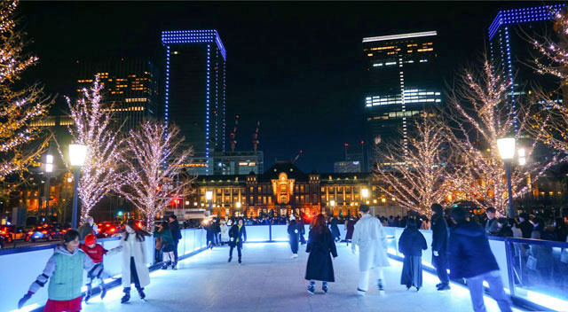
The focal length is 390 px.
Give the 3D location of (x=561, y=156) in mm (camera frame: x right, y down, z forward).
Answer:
(35670, 57, 49719)

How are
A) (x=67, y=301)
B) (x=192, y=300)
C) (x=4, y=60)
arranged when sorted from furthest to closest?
(x=4, y=60)
(x=192, y=300)
(x=67, y=301)

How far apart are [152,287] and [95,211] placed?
50.9 metres

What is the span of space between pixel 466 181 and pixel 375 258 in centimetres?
1548

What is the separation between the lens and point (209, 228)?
20.5 m

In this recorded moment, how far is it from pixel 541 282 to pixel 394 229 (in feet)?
29.8

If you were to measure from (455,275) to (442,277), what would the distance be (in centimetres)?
369

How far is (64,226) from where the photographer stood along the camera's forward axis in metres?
16.2

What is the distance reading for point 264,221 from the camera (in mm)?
37625

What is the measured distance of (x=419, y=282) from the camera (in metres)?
8.07

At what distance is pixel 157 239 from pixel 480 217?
2152 cm

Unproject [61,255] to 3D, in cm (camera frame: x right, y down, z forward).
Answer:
(-258, 116, 448)

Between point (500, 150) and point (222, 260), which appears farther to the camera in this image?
point (222, 260)

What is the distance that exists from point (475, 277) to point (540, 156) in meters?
53.0

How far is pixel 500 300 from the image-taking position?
4.76 m

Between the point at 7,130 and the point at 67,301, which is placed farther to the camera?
the point at 7,130

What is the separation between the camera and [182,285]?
9141 mm

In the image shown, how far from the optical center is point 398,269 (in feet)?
38.0

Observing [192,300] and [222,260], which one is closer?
[192,300]

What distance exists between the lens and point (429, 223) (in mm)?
18156

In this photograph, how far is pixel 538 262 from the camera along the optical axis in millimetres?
6156

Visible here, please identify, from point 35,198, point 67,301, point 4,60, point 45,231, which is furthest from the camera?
point 35,198

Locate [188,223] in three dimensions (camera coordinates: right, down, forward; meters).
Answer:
(-7.80, 5.55, 31.62)
